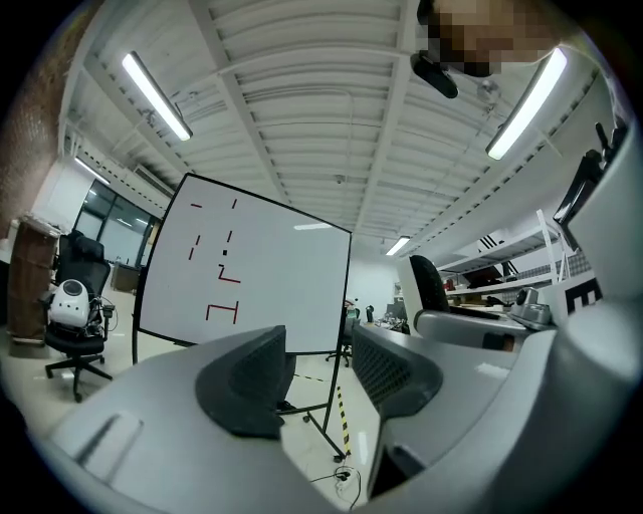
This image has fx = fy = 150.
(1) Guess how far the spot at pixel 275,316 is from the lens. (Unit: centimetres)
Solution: 79.9 cm or so.
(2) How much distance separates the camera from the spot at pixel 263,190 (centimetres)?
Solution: 270.9 cm.
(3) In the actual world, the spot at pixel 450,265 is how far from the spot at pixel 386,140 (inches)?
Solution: It comes to 83.9 in.
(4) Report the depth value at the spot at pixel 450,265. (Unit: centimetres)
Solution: Its depth is about 204.0 cm.
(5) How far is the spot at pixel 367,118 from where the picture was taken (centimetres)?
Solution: Approximately 124.6 cm.
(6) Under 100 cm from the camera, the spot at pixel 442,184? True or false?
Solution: False
